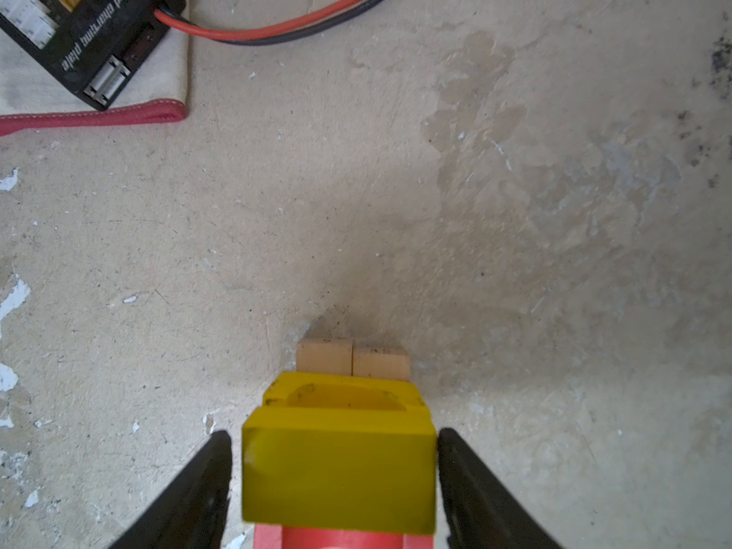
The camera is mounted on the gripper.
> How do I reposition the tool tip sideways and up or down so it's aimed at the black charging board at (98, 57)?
10.2 centimeters left, 10.6 centimeters up
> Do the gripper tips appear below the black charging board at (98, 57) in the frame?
yes
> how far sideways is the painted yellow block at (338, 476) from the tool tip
0.3 centimeters right
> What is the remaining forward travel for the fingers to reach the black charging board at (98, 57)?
~10.3 centimeters
